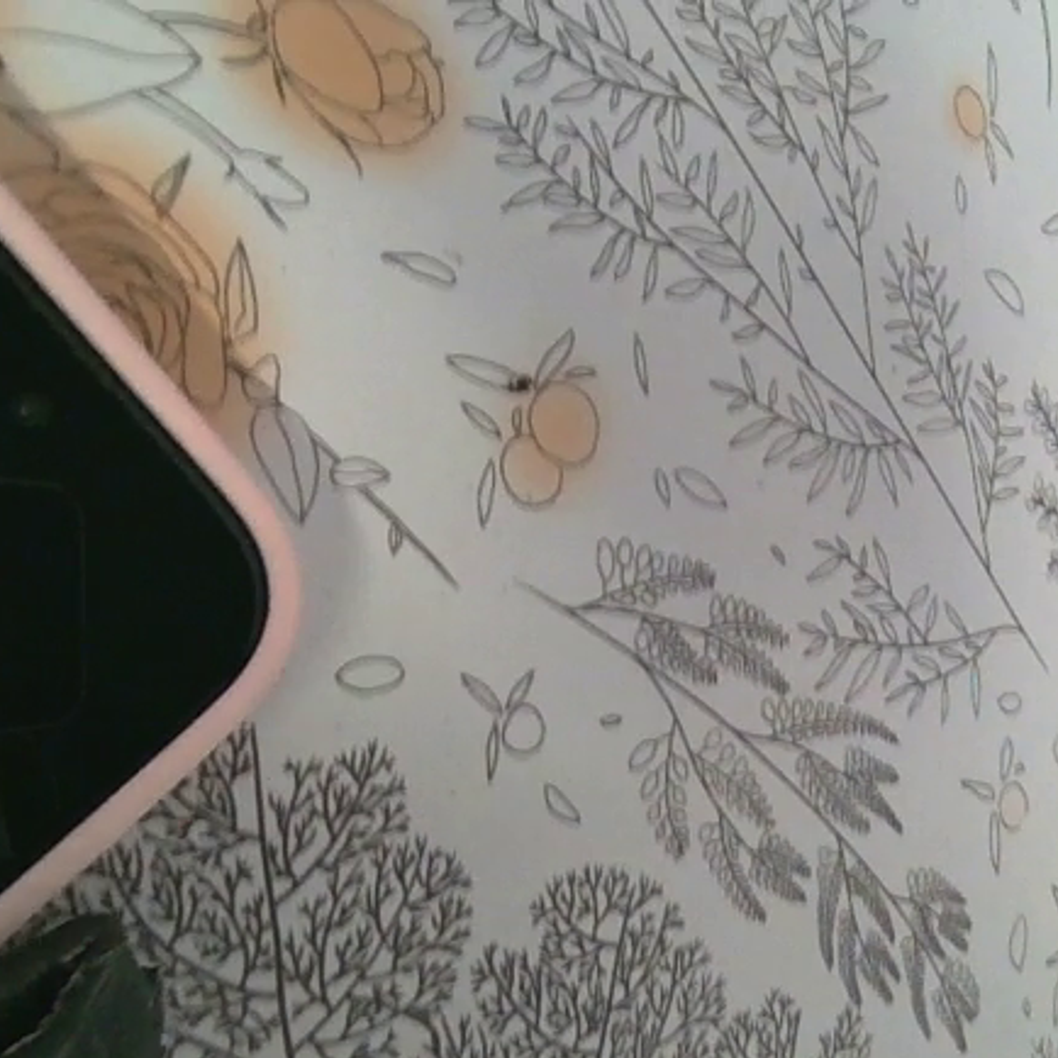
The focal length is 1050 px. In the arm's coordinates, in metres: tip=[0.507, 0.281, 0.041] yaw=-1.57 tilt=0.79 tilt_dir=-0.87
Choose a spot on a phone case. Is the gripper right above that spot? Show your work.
Phone case: pixel (279, 605)
Where the gripper would land: (490, 897)
Offset right in the image ≈ -0.025 m
Offset up in the image ≈ 0.033 m
Image right, in the arm's axes = (cos(yaw), sin(yaw)) = (cos(-1.57), sin(-1.57)) = (0.001, -1.000)
Image up, in the arm's axes = (-sin(yaw), cos(yaw)) = (1.000, 0.001)
Move = offset right × image right + offset up × image up = -0.025 × (0.001, -1.000) + 0.033 × (1.000, 0.001) = (0.033, 0.025) m
New position = tip + move = (0.507, 0.281) + (0.033, 0.025) = (0.540, 0.306) m
Length of the move = √(0.033² + 0.025²) = 0.041 m
Lined up (within 0.02 m)? 0.041 ≥ 0.02, so no
